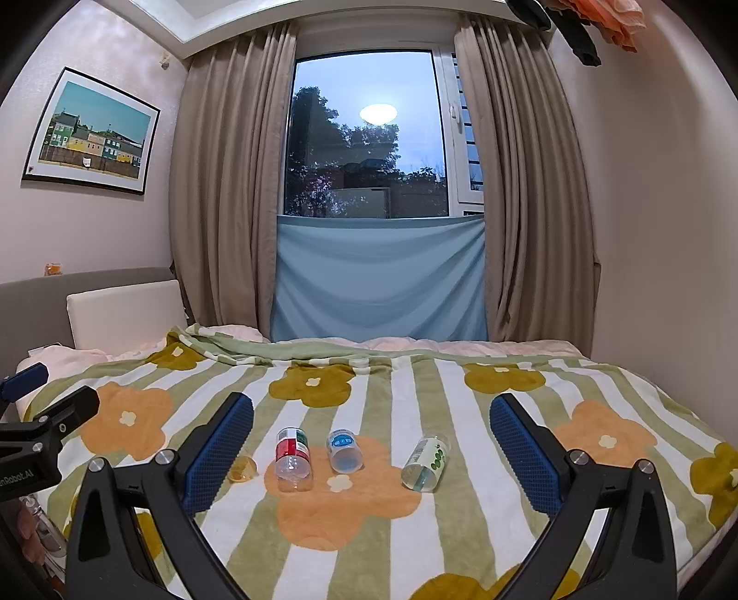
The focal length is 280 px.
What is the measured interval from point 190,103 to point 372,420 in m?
1.824

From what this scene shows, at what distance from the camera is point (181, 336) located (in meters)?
0.897

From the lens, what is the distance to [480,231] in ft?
4.208

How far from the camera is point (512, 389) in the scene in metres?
0.663

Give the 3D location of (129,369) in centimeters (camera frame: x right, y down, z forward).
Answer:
(-75.1, 16.9, 63.8)

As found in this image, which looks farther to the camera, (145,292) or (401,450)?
(145,292)

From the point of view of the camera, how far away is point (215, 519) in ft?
0.975

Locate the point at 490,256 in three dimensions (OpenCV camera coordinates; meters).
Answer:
(0.541, -0.264, 1.182)

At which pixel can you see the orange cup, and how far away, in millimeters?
(242, 469), 437 millimeters

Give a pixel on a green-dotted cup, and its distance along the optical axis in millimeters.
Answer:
(425, 463), 401 millimeters

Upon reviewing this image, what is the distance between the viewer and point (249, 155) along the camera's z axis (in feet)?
3.524

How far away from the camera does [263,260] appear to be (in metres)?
1.230

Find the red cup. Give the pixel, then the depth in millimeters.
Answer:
(292, 459), 420 millimeters

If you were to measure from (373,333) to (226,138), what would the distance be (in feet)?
4.070

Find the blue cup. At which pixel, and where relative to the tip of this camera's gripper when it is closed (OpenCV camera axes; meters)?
(344, 450), offset (-0.046, 0.200, 0.326)

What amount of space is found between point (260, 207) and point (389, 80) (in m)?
1.037

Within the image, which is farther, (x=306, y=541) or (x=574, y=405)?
(x=574, y=405)

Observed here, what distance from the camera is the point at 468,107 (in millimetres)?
1056

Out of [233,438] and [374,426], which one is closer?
[233,438]

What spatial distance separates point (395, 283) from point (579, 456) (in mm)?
1318

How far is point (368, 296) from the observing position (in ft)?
4.527
